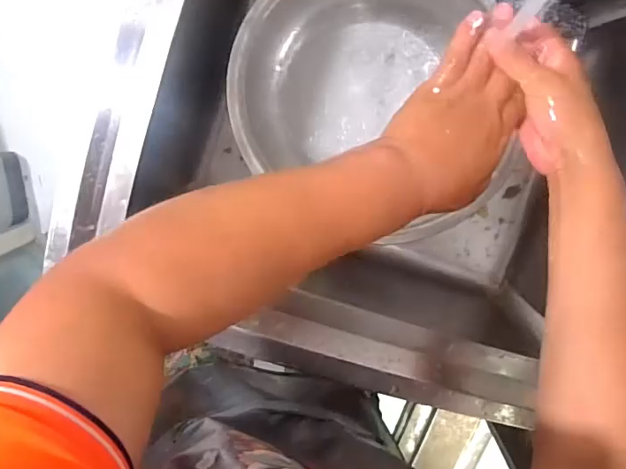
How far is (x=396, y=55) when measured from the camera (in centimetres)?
67.2

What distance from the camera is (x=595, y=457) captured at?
28.3cm

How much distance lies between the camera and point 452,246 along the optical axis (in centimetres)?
71.3

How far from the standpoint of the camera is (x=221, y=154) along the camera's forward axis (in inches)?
28.15

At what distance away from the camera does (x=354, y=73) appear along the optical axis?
676mm

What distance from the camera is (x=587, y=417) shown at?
298 millimetres
